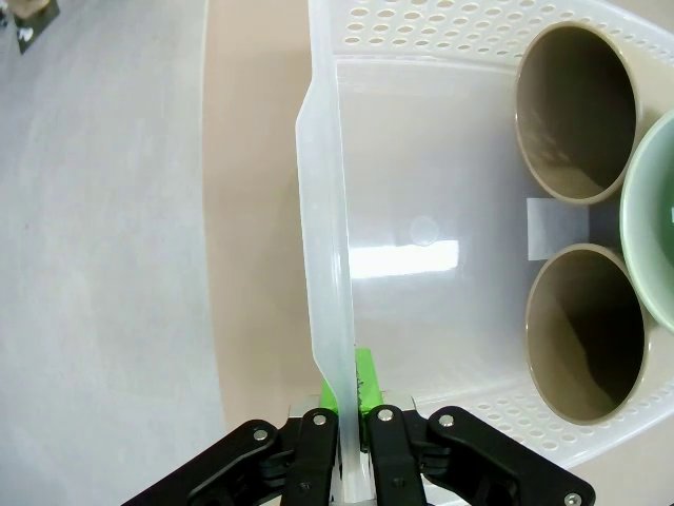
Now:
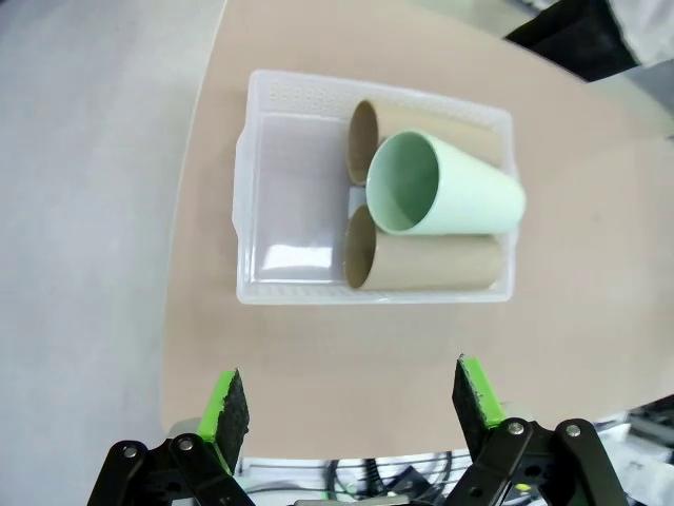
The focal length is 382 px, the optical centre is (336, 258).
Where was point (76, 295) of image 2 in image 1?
[177, 319]
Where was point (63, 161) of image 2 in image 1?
[136, 182]
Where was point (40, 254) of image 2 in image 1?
[132, 282]
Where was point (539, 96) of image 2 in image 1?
out of view
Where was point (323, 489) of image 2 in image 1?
out of view
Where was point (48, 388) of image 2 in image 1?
[162, 413]
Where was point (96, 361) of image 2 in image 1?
[208, 382]
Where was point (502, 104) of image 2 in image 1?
out of view
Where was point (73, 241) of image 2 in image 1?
[163, 264]
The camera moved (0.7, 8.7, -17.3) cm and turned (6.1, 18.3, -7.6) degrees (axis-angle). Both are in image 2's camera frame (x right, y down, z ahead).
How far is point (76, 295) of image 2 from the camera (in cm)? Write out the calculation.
Match in image 1: (177, 319)
Lens distortion: too large to triangulate
Depth: about 106.9 cm
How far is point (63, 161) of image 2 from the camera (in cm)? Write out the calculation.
Match in image 1: (136, 182)
Lens distortion: too large to triangulate
Depth: about 104.9 cm
